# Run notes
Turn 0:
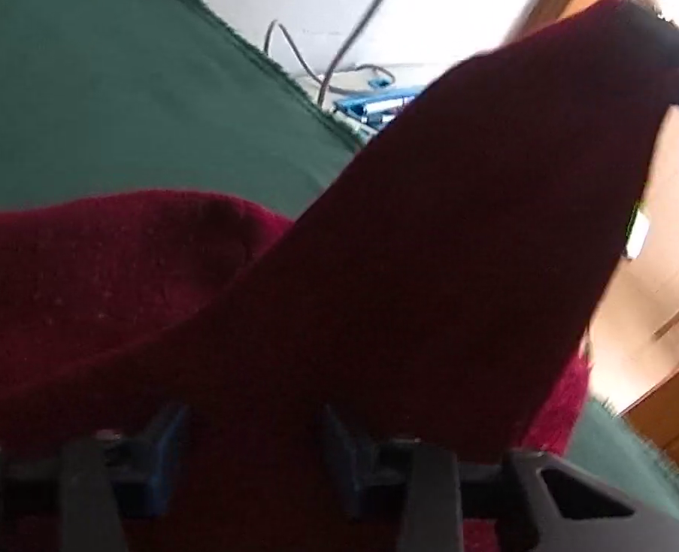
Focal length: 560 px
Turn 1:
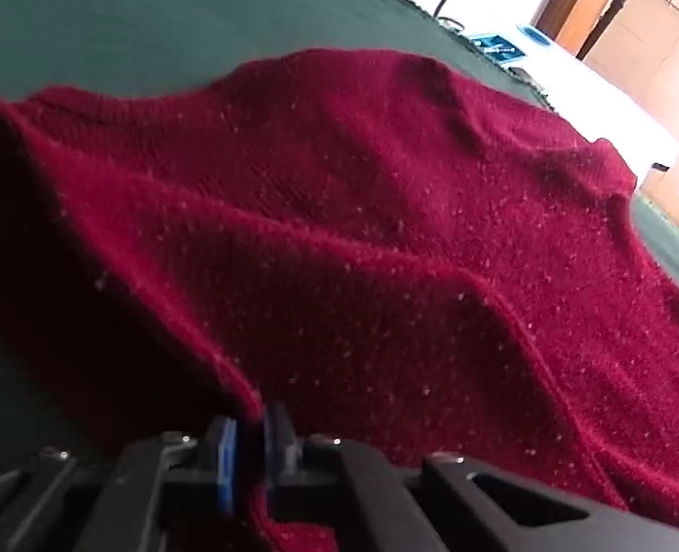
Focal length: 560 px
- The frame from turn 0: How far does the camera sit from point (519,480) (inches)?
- 3.6 inches
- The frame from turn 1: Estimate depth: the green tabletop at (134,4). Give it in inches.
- 13.2 inches
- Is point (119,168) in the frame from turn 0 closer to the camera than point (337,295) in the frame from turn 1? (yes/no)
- no
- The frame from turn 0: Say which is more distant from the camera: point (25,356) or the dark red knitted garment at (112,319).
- the dark red knitted garment at (112,319)
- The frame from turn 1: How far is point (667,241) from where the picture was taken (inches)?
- 15.4 inches
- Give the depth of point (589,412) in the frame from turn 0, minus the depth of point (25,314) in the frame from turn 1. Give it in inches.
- 5.6 inches
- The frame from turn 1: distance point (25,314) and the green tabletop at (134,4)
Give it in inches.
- 10.7 inches
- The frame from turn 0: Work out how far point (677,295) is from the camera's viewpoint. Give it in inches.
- 75.3 inches
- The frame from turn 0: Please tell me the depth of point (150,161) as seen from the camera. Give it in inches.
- 10.8 inches
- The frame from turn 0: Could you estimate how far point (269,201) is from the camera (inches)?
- 11.6 inches
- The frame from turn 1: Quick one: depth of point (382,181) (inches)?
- 10.7 inches
